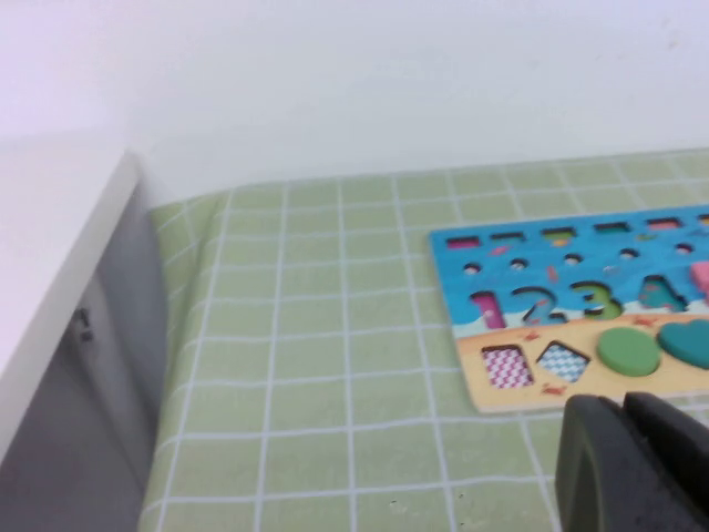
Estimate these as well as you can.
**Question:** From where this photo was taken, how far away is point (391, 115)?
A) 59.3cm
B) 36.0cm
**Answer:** A

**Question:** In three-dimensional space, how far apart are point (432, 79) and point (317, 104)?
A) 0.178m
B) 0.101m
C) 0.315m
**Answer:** B

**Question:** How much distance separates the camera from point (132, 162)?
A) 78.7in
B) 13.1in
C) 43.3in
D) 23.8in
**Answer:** D

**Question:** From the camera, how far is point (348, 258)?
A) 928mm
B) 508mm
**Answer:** B

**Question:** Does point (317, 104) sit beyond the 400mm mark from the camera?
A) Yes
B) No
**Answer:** A

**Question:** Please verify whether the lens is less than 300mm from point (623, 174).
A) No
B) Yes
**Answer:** A

